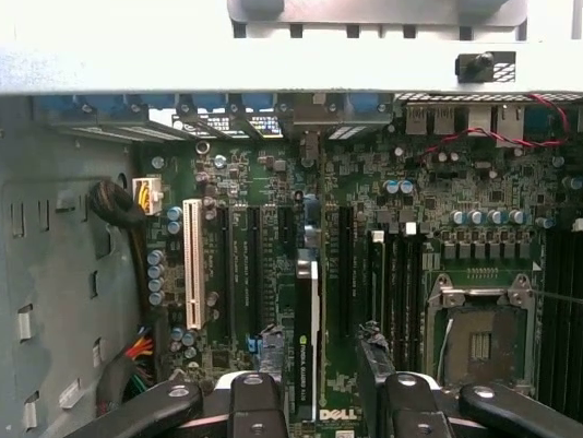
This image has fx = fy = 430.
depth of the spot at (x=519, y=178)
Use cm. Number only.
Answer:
28.8
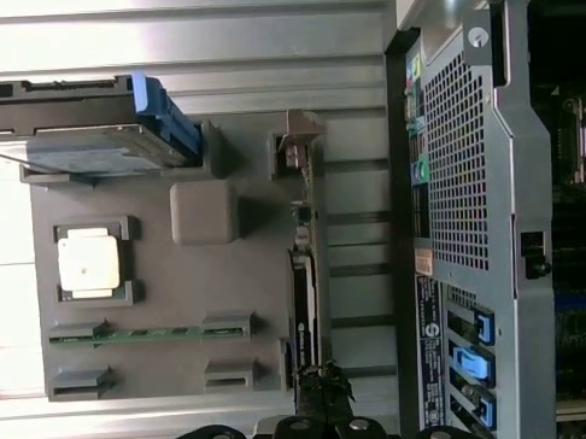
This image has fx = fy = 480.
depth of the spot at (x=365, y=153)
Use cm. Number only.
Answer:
36.4
